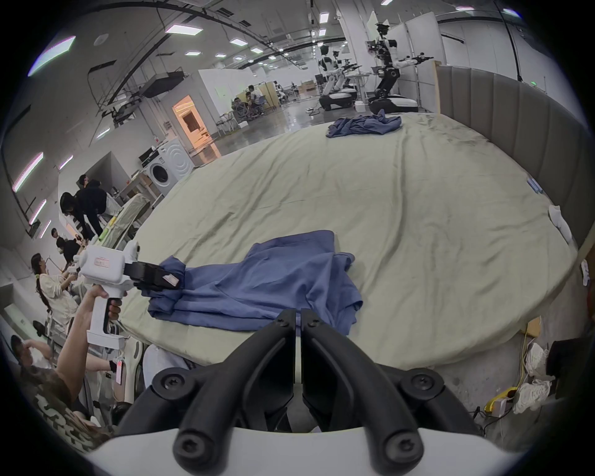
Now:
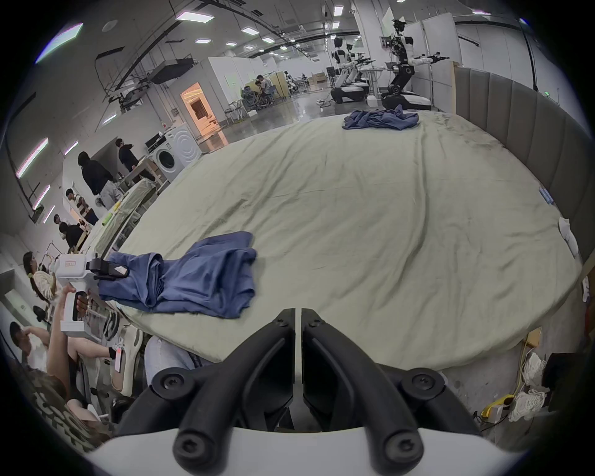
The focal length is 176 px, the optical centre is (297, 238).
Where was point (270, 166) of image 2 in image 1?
[256, 178]
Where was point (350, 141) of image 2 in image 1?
[332, 149]
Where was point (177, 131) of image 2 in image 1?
[169, 145]
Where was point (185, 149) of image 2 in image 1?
[178, 163]
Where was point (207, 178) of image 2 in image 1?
[198, 192]
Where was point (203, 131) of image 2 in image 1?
[195, 143]
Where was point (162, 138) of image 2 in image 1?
[155, 152]
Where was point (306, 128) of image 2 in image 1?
[292, 138]
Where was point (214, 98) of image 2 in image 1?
[206, 111]
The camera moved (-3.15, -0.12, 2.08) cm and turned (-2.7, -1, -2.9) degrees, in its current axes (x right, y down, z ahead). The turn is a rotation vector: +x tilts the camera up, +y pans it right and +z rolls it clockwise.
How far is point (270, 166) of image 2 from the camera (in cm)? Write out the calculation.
In image 1: (256, 178)
Lens distortion: small
Without the rotation = (256, 178) rotated by (2.7, 1, 2.9) degrees = (262, 167)
Shift in x = 262 - 270 = -8 px, too small to triangulate
Depth by eye ~ 57.9 cm
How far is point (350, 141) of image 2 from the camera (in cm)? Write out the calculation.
In image 1: (332, 149)
Lens distortion: too large to triangulate
Depth by eye ~ 55.6 cm
